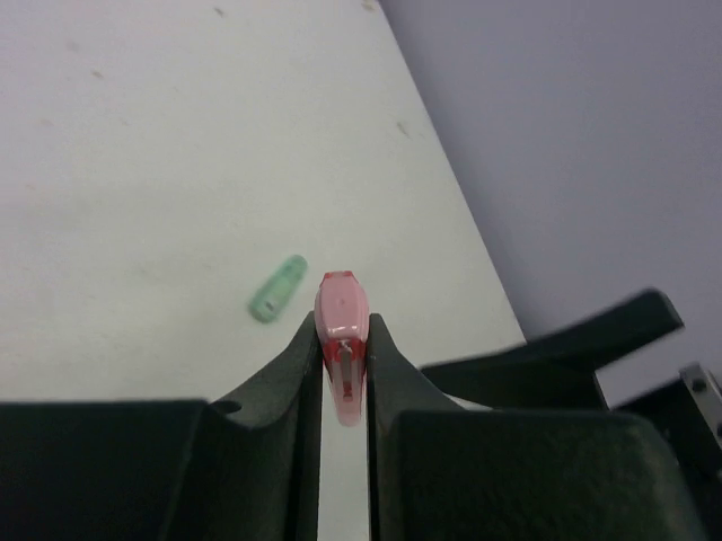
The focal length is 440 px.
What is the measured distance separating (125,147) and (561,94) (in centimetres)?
60.8

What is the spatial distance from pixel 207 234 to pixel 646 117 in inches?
23.72

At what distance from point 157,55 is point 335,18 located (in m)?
0.33

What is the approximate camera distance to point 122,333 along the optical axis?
32.7 cm

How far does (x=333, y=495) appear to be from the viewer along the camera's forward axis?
40.3 cm

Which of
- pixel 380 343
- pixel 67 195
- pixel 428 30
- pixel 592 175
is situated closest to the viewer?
pixel 380 343

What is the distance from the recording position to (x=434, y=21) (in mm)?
774

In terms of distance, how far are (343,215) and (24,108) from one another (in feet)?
1.03

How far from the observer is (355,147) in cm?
59.4

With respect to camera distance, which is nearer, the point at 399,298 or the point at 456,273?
the point at 399,298

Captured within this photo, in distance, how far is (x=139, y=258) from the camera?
0.35 m

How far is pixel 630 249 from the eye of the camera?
0.65 metres

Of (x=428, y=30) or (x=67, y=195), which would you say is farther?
(x=428, y=30)

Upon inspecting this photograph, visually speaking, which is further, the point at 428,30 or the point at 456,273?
the point at 428,30

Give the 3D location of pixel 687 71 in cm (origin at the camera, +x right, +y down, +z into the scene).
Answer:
(41.8, -26.5, 56.9)

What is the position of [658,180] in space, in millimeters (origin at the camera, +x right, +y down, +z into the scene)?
(409, -131, 614)

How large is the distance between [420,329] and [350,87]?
1.174 ft

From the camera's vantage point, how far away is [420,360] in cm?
54.6

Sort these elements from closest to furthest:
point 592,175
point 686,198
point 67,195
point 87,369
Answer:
point 87,369
point 67,195
point 686,198
point 592,175

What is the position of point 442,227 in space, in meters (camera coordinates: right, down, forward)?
(0.115, -0.072, 0.681)

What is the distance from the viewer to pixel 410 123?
712 mm

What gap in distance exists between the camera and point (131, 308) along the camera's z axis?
0.34 meters

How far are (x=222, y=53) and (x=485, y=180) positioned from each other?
476mm
